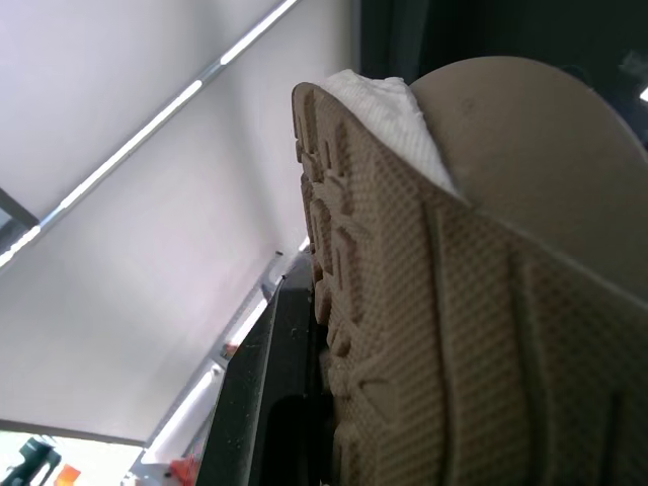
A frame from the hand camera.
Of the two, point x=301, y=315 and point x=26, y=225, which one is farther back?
point x=26, y=225
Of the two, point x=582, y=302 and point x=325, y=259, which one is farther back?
point x=325, y=259
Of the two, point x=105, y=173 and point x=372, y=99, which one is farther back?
point x=105, y=173
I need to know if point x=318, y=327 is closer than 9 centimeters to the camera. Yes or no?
yes
